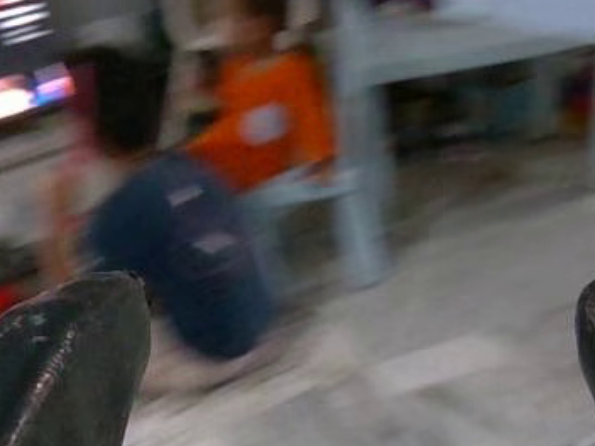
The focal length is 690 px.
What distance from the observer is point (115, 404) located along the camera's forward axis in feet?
0.29

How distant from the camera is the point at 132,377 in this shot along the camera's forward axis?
9.7cm

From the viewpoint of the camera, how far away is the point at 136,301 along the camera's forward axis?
96 millimetres

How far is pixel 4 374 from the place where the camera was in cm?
6.8

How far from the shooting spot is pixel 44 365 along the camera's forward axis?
71mm

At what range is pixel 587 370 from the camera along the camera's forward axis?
0.10 m

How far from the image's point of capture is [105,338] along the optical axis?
0.08 metres
